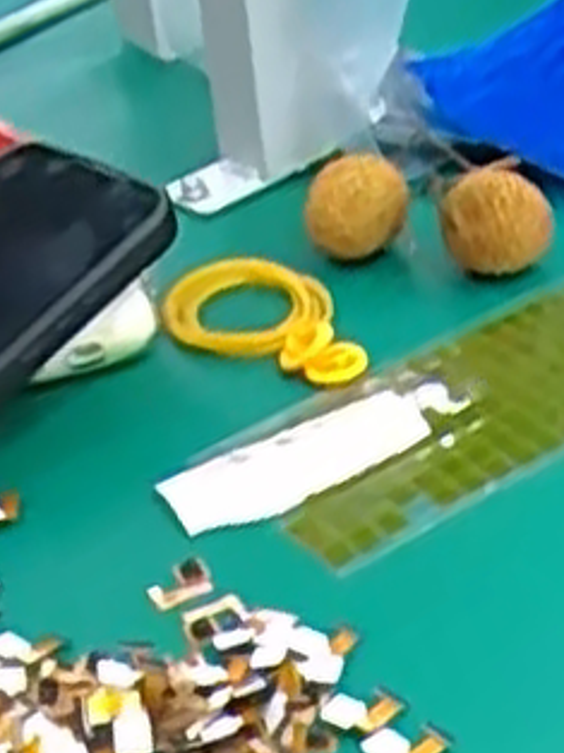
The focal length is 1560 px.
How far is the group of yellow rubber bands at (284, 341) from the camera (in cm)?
51.6
